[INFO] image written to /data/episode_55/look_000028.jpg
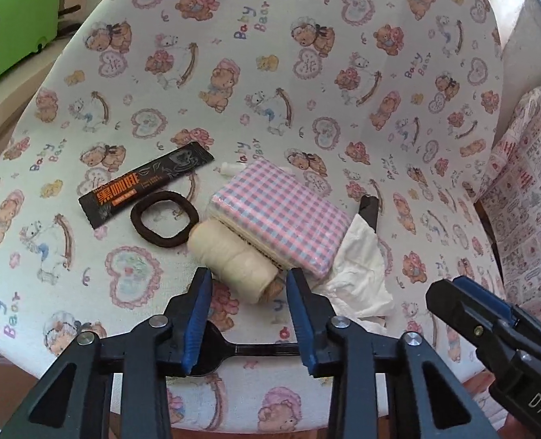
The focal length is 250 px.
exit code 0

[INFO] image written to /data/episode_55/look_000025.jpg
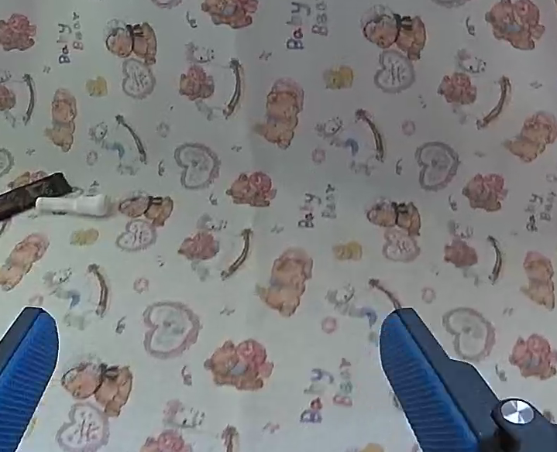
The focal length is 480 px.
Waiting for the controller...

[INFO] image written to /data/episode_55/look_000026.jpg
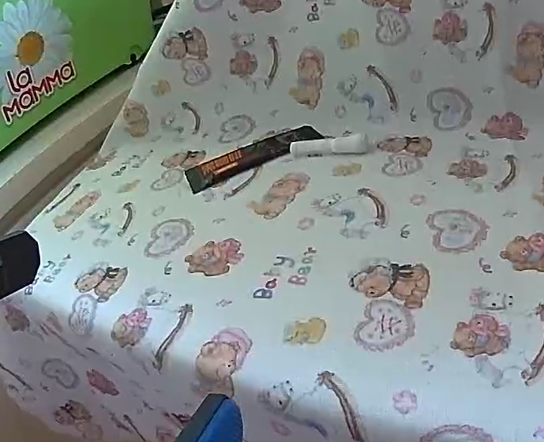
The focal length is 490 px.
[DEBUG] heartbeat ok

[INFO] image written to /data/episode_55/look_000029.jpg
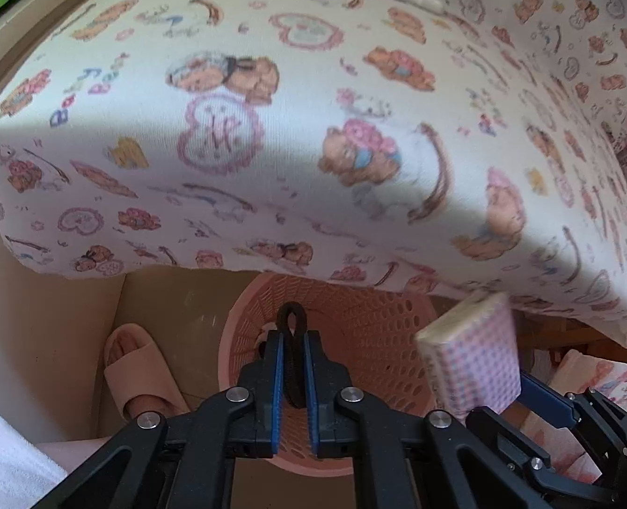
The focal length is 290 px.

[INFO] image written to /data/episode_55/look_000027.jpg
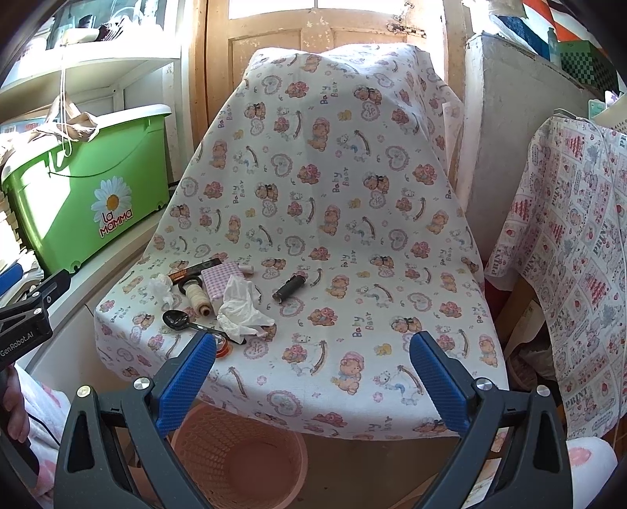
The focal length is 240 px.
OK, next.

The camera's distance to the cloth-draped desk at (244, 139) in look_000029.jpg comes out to 72 millimeters.
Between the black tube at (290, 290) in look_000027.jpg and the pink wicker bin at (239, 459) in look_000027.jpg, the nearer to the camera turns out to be the black tube.
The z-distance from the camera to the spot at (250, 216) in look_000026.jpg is 288 millimeters.
